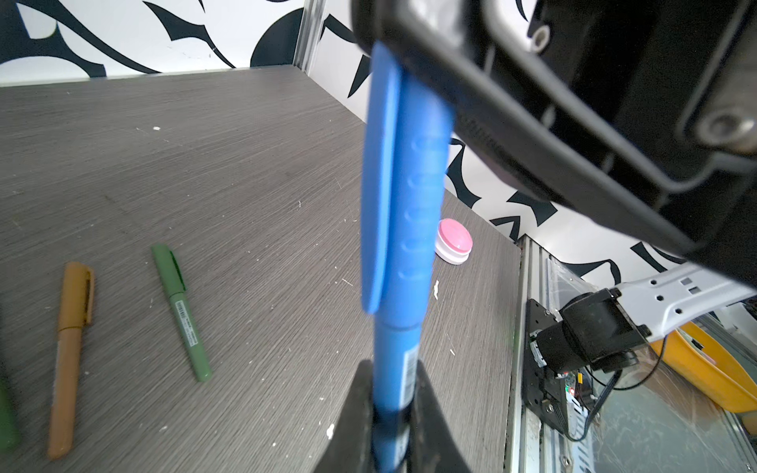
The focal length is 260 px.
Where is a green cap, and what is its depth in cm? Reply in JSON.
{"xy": [169, 271], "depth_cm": 25.8}
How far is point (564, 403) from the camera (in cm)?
38.8
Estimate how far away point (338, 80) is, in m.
0.709
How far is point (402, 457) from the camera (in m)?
0.062
